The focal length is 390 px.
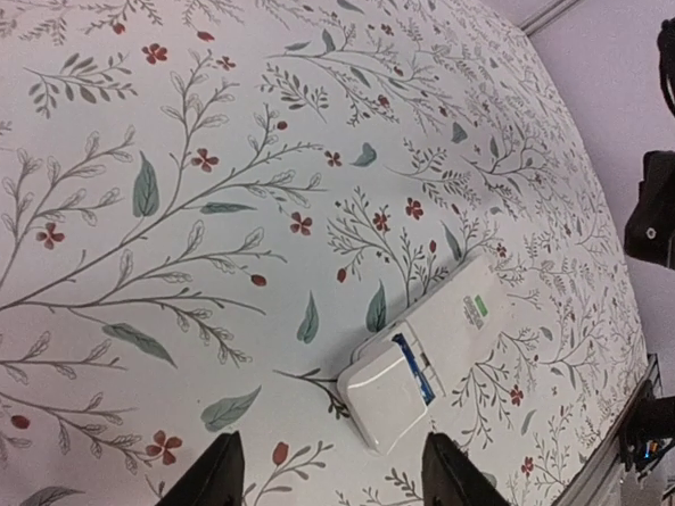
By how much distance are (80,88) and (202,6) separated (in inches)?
4.43

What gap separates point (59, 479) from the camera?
0.109 m

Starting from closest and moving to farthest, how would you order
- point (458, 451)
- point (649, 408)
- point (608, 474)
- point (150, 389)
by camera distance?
point (458, 451), point (150, 389), point (608, 474), point (649, 408)

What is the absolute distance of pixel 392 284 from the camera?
0.767ft

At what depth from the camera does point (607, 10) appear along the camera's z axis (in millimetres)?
555

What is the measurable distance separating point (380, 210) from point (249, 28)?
0.521 ft

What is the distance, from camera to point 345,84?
27.1 centimetres

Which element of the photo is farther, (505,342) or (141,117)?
(505,342)

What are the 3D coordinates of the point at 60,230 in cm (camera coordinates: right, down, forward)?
(-12.1, -1.0, 14.0)

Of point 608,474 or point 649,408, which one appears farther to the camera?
point 649,408

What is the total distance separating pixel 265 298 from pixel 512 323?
212mm

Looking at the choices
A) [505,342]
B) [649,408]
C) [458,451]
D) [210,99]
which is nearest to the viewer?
[458,451]

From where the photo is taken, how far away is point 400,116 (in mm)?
295

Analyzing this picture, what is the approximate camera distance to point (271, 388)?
0.568 feet

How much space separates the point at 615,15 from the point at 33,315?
951 millimetres

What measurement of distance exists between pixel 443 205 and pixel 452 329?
0.339 feet

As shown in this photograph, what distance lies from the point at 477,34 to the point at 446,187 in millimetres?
342

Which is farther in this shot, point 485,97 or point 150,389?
point 485,97

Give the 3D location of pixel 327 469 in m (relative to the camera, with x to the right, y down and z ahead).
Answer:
(-0.005, 0.108, 0.174)

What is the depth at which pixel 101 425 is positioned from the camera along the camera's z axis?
127 millimetres

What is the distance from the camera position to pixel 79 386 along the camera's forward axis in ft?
0.417

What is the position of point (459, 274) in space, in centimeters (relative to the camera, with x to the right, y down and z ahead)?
(8.0, 1.4, 24.6)

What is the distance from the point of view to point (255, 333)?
178mm
